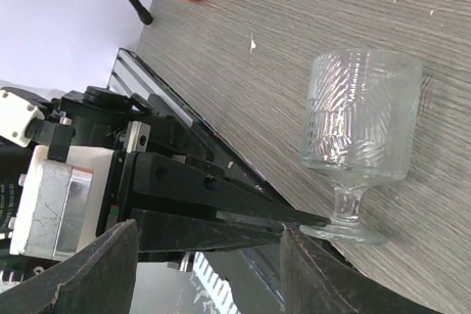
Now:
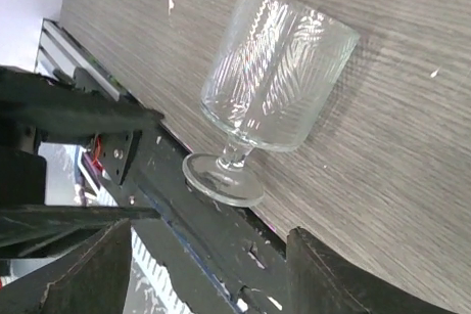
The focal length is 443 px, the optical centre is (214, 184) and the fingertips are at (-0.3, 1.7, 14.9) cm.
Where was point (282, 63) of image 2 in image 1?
[362, 105]
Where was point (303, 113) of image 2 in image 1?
[383, 149]
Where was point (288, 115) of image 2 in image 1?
[369, 149]
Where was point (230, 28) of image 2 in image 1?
[315, 74]
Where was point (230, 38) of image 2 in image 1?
[316, 84]
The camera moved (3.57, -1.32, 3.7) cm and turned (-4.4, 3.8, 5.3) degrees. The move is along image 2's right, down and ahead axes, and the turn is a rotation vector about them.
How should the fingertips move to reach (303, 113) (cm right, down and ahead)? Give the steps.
In image 1: (383, 149)
Lens distortion: small
Corrected for the turn = (383, 149) rotated by (4.4, -3.8, -5.3) degrees = (346, 102)
Disparity in x = 346 - 303 = 43 px
Pixels from centre = 346 - 214 = 132 px
Depth = (focal length × move right - pixels from centre × move ahead) / disparity = (443 × 3.57 - 132 × 3.7) / 43 = (1581.51 - 488.4) / 43 = 1093.11 / 43 = 25.4 cm
Right of the camera = (x - centre x) × depth / focal length = (303 - 214) × 25.4 / 443 = 5.1 cm
Down from the camera = (y - centre y) × depth / focal length = (113 - 184) × 25.4 / 443 = -4.1 cm
Offset = (right, down, depth) - fingertips = (5.1, -4.1, 25.4) - (-0.3, 1.7, 14.9) = (5.4, -5.8, 10.5) cm
Would the fingertips close on that exact spot? no
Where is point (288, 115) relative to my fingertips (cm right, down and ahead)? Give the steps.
In image 1: (369, 149)
Lens distortion: small
Corrected for the turn = (369, 149) rotated by (4.4, -3.8, -5.3) degrees = (333, 103)
Disparity in x = 333 - 288 = 45 px
Pixels from centre = 333 - 214 = 119 px
Depth = (focal length × move right - pixels from centre × move ahead) / disparity = (443 × 3.57 - 119 × 3.7) / 45 = (1581.51 - 440.3) / 45 = 1141.21 / 45 = 25.4 cm
Right of the camera = (x - centre x) × depth / focal length = (288 - 214) × 25.4 / 443 = 4.2 cm
Down from the camera = (y - centre y) × depth / focal length = (115 - 184) × 25.4 / 443 = -4.0 cm
Offset = (right, down, depth) - fingertips = (4.2, -4.0, 25.4) - (-0.3, 1.7, 14.9) = (4.5, -5.7, 10.5) cm
Would the fingertips close on that exact spot? no
